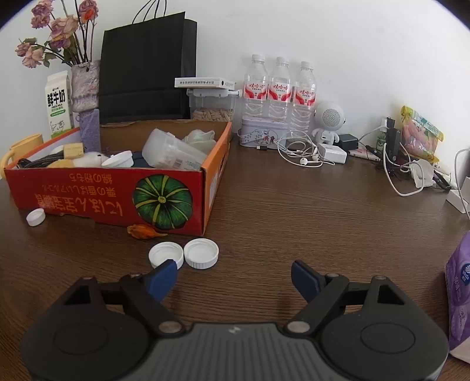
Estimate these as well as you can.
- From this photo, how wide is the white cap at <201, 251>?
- 2.9 cm
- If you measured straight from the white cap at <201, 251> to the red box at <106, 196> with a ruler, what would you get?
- 11.0 cm
